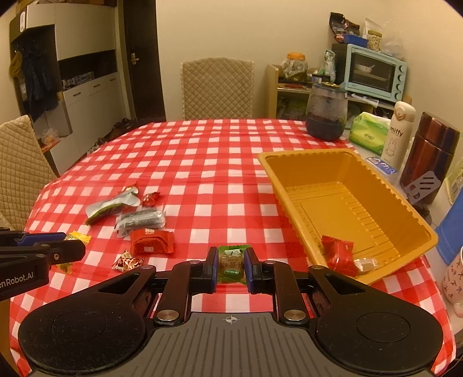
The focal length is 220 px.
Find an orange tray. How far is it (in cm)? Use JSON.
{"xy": [405, 203], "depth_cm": 26.2}
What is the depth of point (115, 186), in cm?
41.3
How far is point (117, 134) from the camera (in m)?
2.48
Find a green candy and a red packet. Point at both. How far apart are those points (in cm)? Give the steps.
Green candy: pixel (232, 265), depth ≈ 12.5 cm
Red packet: pixel (337, 254), depth ≈ 24.2 cm
Difference across the image ≈ 13.5 cm
Depth difference = 24.2 - 12.5 = 11.7 cm
Total distance = sqrt(difference across the image^2 + depth difference^2) = sqrt(13.5^2 + 11.7^2) = 17.9 cm
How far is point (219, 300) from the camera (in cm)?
23.4
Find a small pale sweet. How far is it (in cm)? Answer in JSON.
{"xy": [365, 264], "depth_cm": 24.5}
